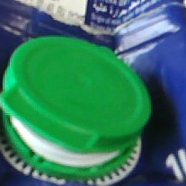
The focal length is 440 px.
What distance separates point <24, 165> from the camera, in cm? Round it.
Somewhere near 9 cm.
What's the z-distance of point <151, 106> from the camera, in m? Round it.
Somewhere near 0.10 m.
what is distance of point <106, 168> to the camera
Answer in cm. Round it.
Roughly 9 cm from the viewpoint.
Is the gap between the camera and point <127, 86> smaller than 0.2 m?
yes
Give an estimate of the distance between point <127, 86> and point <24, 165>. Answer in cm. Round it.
I'd say 3 cm.
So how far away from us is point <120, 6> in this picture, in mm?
About 119 mm from the camera.
